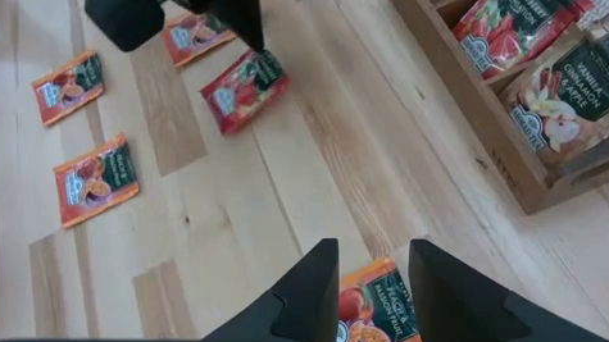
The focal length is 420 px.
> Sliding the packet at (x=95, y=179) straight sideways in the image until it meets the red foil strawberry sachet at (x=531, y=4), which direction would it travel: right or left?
right
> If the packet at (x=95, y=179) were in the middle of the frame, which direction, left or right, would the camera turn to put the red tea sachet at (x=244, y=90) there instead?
right
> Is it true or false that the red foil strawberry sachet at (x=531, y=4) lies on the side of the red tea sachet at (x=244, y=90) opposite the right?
false
